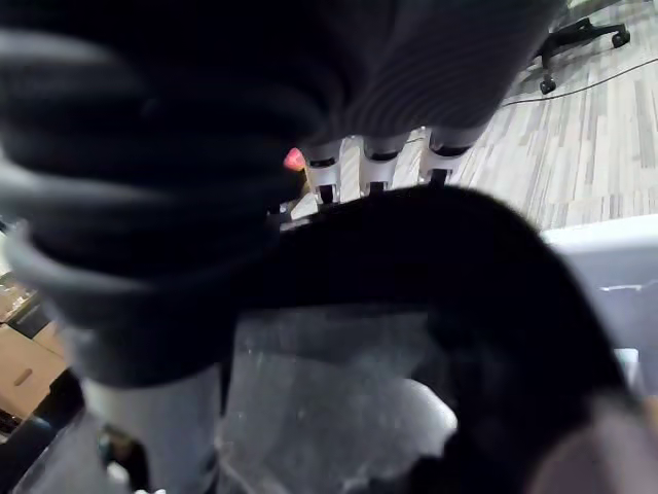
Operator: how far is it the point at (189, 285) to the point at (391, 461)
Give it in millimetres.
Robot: 87
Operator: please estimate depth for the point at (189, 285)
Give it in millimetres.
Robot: 67
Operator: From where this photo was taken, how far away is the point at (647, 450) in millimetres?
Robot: 84
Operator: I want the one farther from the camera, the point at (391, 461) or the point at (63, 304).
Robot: point at (391, 461)
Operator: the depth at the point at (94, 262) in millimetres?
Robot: 60
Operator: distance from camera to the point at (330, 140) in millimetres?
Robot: 90
